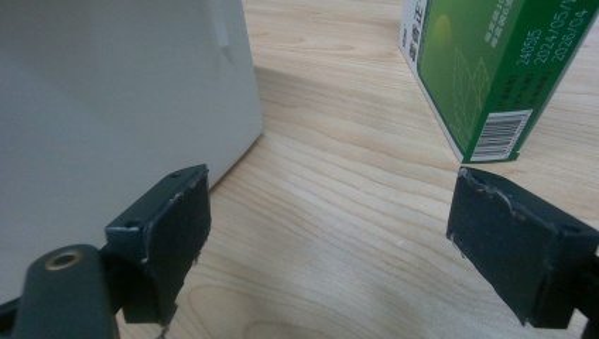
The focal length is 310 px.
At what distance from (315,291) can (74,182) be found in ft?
0.307

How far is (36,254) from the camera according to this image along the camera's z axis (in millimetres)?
90

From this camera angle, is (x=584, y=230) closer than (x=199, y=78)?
Yes

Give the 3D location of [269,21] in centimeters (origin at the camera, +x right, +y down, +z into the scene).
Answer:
(-3.1, -15.4, 32.1)

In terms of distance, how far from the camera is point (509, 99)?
132 millimetres

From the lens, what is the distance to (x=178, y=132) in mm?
125

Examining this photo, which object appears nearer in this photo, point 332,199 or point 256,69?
point 332,199

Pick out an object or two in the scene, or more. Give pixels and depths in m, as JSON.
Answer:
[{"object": "box wall", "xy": [120, 99], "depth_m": 0.100}]

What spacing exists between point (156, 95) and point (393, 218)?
4.43 inches

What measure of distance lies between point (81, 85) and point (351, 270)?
115 mm

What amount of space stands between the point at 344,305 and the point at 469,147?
99 mm

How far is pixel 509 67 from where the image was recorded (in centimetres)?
12.1

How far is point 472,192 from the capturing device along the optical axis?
0.081 m

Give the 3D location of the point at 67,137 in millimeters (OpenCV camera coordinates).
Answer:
(-68, -9, 90)

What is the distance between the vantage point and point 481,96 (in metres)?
0.136

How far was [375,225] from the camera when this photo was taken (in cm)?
14.1

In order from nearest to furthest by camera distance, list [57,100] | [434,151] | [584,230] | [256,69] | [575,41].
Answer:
[584,230], [57,100], [575,41], [434,151], [256,69]

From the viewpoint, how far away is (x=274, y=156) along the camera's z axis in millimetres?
179
